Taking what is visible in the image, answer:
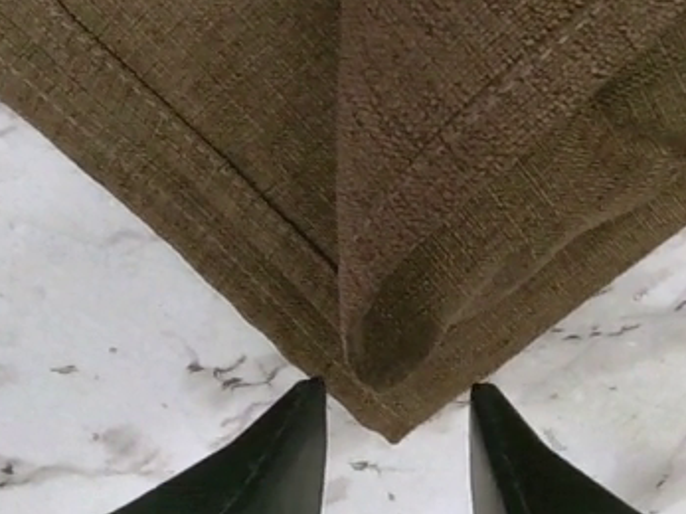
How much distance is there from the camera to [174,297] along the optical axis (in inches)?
7.64

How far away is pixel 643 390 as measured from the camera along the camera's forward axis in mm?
198

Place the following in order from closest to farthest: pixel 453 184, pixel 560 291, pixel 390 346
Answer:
pixel 453 184 < pixel 390 346 < pixel 560 291

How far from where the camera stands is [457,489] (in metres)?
0.218

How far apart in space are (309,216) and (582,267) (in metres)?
0.063

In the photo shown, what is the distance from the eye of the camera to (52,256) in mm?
191

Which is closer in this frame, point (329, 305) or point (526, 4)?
point (526, 4)

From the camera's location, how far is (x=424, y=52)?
0.117 meters

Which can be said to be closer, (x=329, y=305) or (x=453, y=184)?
(x=453, y=184)

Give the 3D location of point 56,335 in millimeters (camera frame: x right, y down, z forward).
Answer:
(-71, 20, 202)

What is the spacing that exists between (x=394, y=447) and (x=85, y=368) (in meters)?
0.083

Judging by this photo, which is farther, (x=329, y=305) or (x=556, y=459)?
(x=329, y=305)

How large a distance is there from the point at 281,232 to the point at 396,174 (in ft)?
0.191

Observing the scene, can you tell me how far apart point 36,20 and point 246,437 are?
3.80 inches

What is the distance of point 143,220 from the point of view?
0.179m

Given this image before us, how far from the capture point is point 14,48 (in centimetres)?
16.4

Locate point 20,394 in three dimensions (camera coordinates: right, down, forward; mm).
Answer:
(-84, 36, 211)

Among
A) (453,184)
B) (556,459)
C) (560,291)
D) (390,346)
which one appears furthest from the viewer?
(560,291)

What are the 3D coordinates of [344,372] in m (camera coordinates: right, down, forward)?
(0.001, 0.028, 0.189)

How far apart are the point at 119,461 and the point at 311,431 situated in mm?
89

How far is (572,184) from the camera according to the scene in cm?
15.1

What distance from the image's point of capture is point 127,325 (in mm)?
199

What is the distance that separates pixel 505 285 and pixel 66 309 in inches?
4.25
